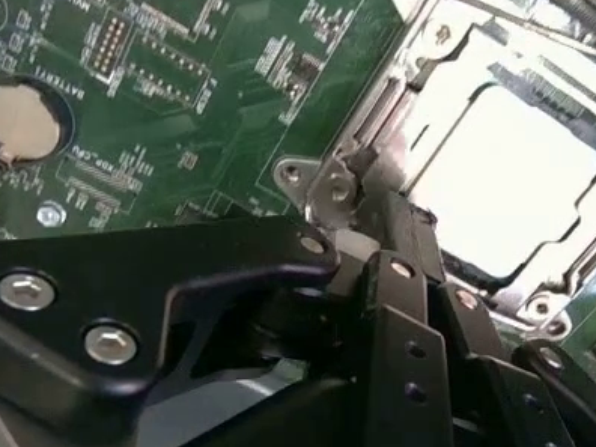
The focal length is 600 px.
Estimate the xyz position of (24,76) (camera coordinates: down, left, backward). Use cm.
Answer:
(-3.8, 7.0, -16.2)

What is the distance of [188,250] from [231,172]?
76 millimetres

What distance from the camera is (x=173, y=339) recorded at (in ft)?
0.31

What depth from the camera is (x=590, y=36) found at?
0.14 meters

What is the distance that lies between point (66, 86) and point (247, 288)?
95 millimetres

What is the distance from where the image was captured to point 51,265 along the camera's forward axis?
0.08 m

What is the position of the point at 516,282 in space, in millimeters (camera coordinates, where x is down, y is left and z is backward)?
(17, -63, -167)

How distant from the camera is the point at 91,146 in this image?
6.68 inches

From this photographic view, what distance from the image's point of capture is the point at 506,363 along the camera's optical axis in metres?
0.10

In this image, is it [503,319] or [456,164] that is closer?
[456,164]

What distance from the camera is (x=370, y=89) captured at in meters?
0.15

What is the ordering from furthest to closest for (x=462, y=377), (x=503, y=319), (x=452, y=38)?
(x=503, y=319), (x=452, y=38), (x=462, y=377)

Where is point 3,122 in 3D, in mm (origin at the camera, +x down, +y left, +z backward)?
(-26, 75, -162)

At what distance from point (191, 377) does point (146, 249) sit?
2.4 cm

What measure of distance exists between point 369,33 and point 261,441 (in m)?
0.11

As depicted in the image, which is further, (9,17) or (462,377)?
(9,17)

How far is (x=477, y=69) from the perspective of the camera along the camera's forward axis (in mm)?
144

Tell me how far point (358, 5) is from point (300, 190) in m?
0.05

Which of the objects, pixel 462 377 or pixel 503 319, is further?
pixel 503 319

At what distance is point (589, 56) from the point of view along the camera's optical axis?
5.70 inches

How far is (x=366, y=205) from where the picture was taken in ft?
0.53

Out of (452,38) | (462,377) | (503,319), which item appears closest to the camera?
(462,377)
